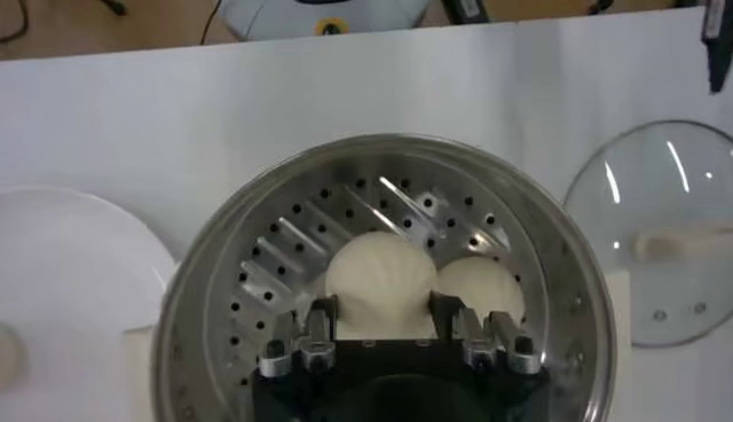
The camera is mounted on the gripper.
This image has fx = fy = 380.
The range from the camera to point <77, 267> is 419 mm.
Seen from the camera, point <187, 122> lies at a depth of 421 mm.
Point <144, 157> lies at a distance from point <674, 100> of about 646 mm.
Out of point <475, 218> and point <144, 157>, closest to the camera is point <475, 218>.
